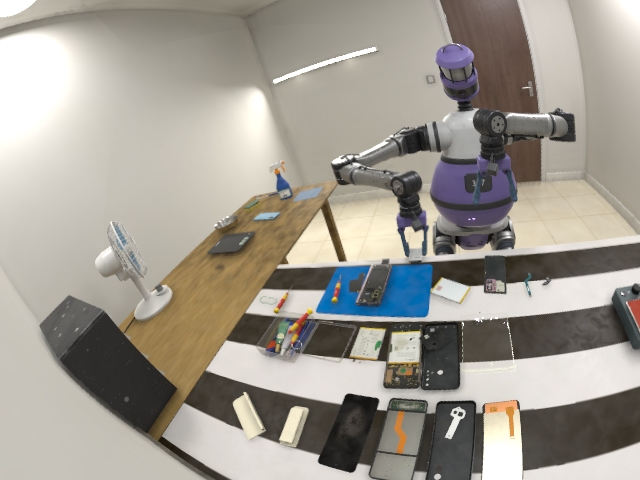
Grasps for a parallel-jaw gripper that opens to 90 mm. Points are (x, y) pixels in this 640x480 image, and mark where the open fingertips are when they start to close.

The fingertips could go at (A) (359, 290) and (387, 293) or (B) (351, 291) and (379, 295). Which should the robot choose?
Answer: A

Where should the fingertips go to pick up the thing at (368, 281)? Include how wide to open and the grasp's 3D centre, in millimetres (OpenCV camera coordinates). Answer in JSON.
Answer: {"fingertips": [[360, 285], [391, 286]], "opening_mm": 89, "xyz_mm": [153, 127, 741]}

